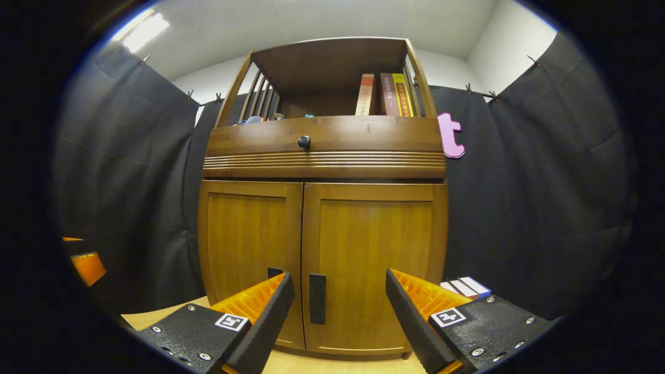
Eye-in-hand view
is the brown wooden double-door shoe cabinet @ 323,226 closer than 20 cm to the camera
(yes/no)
no
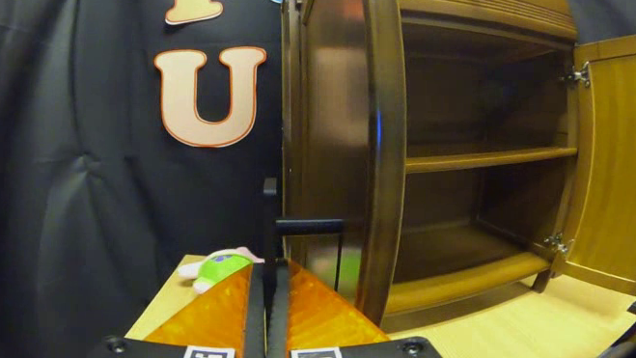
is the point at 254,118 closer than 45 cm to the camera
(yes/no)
no
